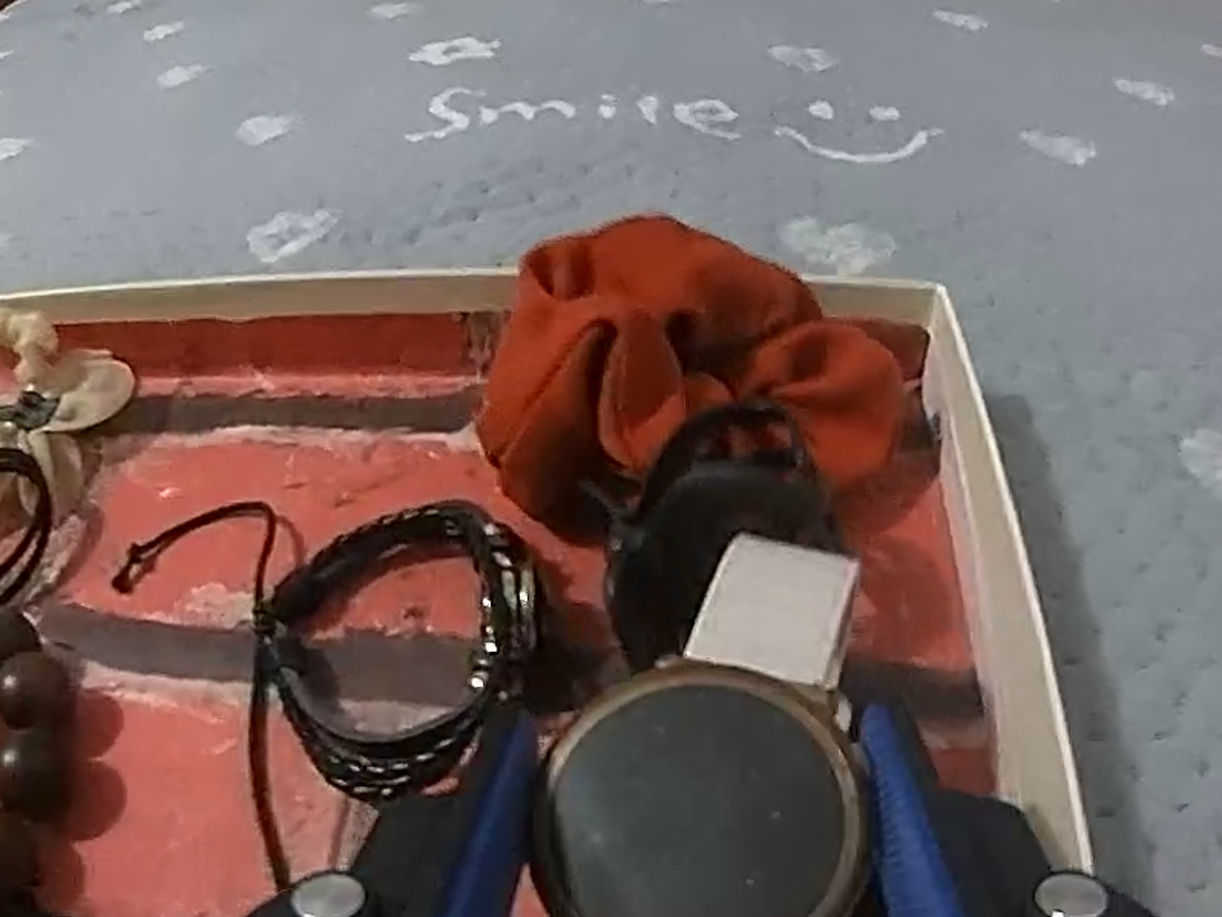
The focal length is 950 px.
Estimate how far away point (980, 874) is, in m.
0.079
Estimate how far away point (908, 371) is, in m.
0.242
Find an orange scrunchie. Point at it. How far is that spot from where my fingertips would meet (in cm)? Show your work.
Where the fingertips would meet: pixel (702, 734), depth ≈ 12.9 cm
Orange scrunchie: pixel (644, 321), depth ≈ 18.9 cm
Forward = object depth − fingertip depth = 18.9 − 12.9 = 6.0 cm
Right of the fingertips ≈ -1.1 cm
Down from the fingertips ≈ -6.7 cm
Total distance = √(forward² + right² + down²) = √(6.0² + (-1.1)² + (-6.7)²) = 9.1 cm
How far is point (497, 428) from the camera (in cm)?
20.0
